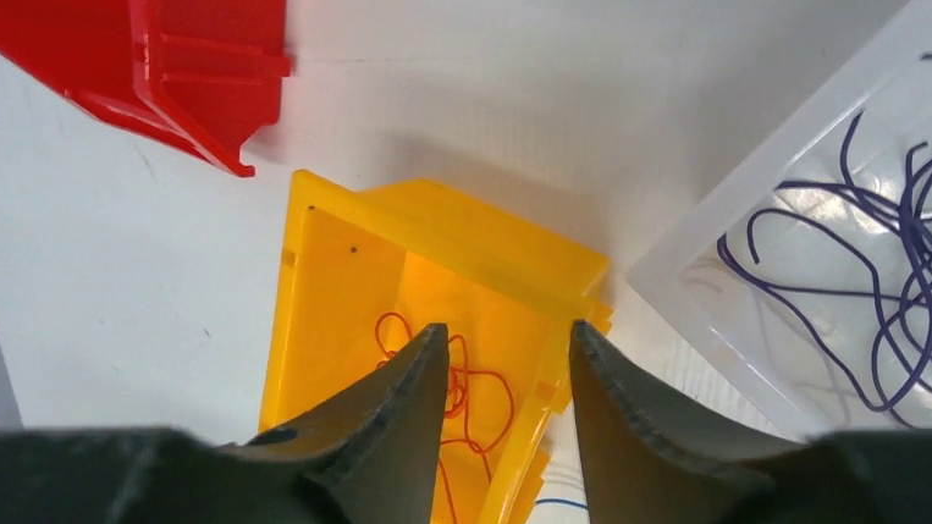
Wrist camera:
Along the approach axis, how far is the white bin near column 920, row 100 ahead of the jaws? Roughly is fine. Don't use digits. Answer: seven centimetres
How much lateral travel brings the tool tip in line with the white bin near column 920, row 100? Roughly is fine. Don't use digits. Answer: right thirteen centimetres
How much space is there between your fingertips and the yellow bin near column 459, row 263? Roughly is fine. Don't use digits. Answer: three centimetres
